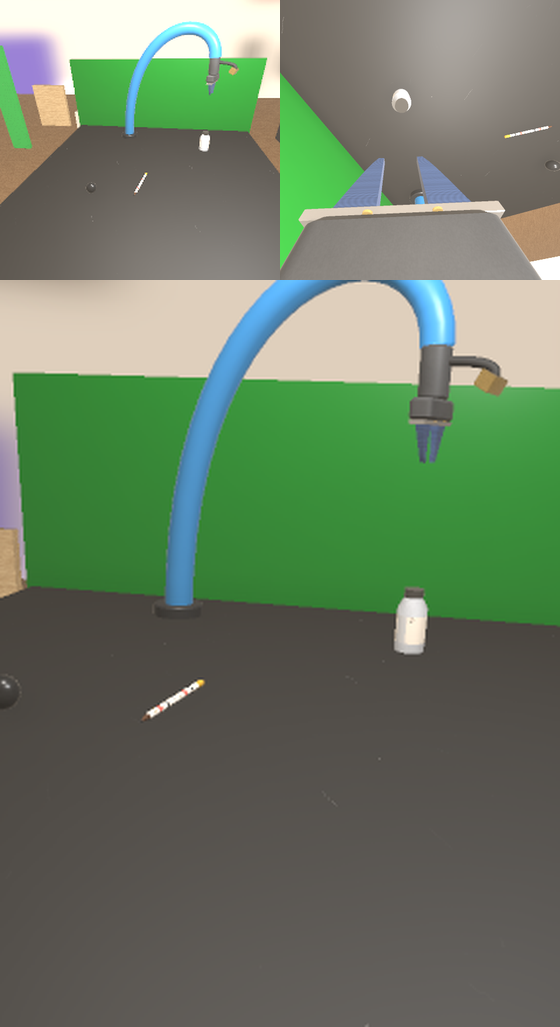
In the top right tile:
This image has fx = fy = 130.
[request] When you look at this photo, can you tell me which of the two, the pencil at (527, 131) or the bottle at (401, 101), is positioned farther away from the camera that took it?
[reply] the pencil
[request] How much more remote from the camera is the ball at (552, 165) than the spot at (429, 46)? Give it in millimeters.
[reply] 220 millimetres
[request] How far apart are the ball at (552, 165) and the pencil at (527, 131) in real space, point to point? Give it in millimeters.
[reply] 180 millimetres
[request] Work out how far the spot at (542, 29) is from the bottle at (401, 101). Give it in millimeters.
[reply] 371 millimetres
[request] How far from the spot at (429, 46) is the spot at (293, 196)? Give it in millimeters.
[reply] 436 millimetres
[request] distance camera the spot at (542, 29)
Give it in millimeters.
[reply] 347 millimetres
